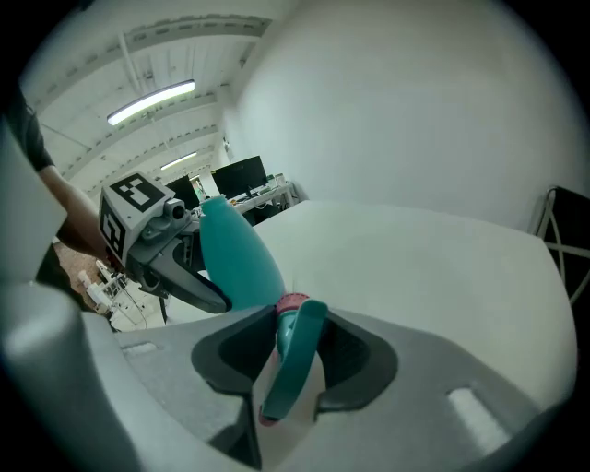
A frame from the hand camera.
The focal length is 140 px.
- is point <345, 131> behind point <354, 269> depth-wise
= yes
- Seen from the camera, which is farther off, point <388, 183> or point <218, 180>?
= point <218, 180>
- closer one? point <182, 147> / point <360, 165>
= point <360, 165>
- Next, the distance between point <360, 165> and point <218, 180>. I need it in cm.
= 141
- What depth does the camera see point <177, 194> at? I need it in cm.
= 116
- What is the true 3D distance from point <388, 183> to point <182, 147>? I need it in cm.
= 535
